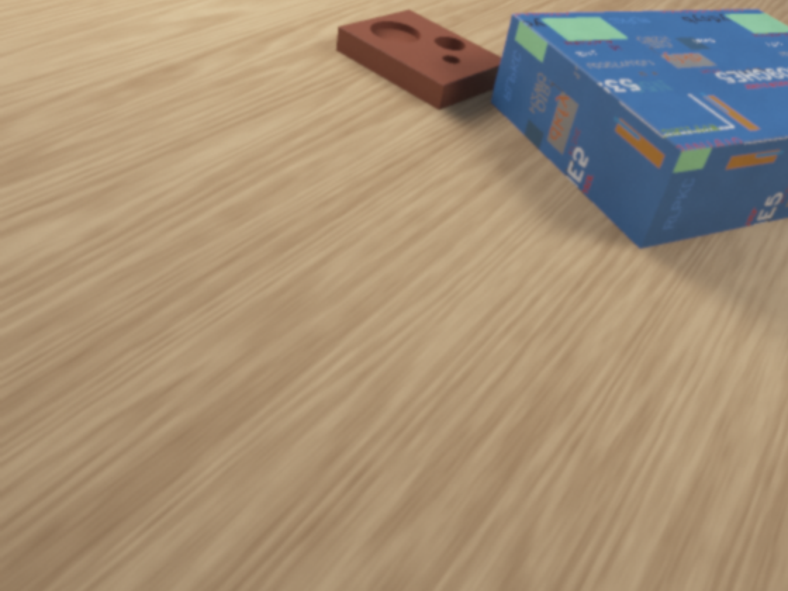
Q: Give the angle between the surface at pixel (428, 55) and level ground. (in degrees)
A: 0 deg
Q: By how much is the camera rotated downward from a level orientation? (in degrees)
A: 41 deg
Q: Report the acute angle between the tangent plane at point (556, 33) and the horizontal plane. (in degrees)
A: 0 deg
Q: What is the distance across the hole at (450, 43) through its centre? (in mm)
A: 21 millimetres
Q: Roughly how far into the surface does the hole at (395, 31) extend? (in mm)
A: 5 millimetres
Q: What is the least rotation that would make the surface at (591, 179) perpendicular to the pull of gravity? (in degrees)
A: 90 deg
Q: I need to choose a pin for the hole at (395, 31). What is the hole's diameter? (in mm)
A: 33 millimetres
